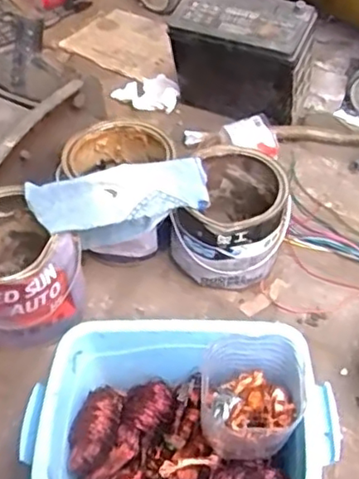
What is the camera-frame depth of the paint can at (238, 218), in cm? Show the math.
Opposite edges: (230, 145), (230, 289)
Actual span across the line of sight: about 20.3 cm
Apparent span = 289 - 145 = 144 px
Focal length: about 610 px
Depth = focal length * actual span / apparent span = 610 * 20.3 / 144 = 86.0 cm
